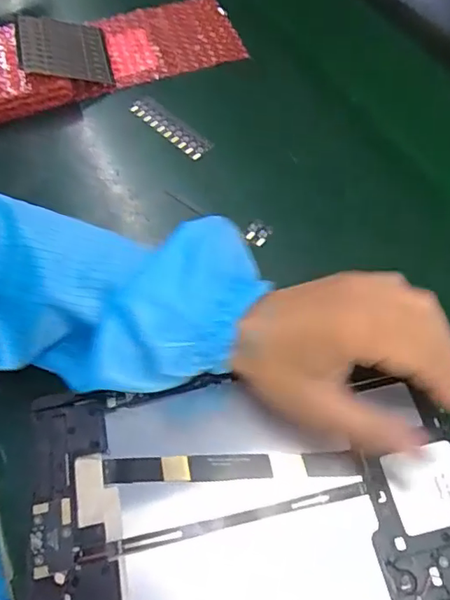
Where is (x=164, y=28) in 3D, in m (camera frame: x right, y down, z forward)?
(-0.065, -0.293, 0.566)

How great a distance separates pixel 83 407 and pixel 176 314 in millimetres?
95

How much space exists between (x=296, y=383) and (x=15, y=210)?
0.690 ft

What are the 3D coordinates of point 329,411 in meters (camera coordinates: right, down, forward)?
(0.053, 0.057, 0.276)

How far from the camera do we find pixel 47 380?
0.368 meters

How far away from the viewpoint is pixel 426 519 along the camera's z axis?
28.6 cm

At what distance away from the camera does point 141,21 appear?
1.880 feet

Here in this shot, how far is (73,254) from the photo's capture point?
1.050 ft

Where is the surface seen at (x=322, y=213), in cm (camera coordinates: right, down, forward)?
(9.0, -7.9, 48.8)

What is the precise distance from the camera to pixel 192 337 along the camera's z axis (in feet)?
0.954

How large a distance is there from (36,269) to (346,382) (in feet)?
0.620

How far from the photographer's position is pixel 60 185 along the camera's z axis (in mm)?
501

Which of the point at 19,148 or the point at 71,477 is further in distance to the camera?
the point at 19,148

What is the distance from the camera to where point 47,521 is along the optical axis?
299mm

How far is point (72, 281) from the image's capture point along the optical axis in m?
0.313

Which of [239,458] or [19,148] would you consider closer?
[239,458]

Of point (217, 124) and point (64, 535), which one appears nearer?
point (64, 535)

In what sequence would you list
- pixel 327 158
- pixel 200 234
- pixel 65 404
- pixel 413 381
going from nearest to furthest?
pixel 413 381 → pixel 200 234 → pixel 65 404 → pixel 327 158

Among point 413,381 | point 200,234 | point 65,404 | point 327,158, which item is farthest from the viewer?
point 327,158

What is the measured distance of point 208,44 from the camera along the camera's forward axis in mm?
540

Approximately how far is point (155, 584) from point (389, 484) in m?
0.187

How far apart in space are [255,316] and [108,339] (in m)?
0.087

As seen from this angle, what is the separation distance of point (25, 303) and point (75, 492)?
11.4cm
